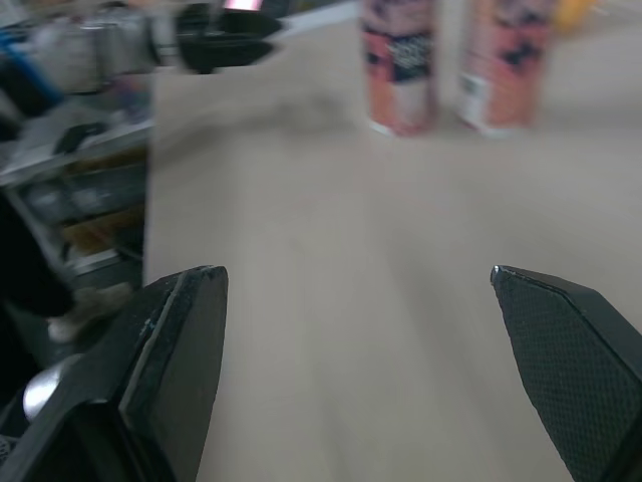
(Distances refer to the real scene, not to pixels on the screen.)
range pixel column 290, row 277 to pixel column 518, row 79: 21.2 centimeters
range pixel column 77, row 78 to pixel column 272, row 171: 20.2 centimeters
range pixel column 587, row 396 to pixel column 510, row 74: 27.2 centimeters
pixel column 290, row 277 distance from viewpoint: 25.5 centimeters
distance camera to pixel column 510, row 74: 27.9 centimeters
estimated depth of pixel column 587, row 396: 6.6 centimeters
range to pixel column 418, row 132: 34.0 centimeters
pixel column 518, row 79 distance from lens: 27.8 centimeters
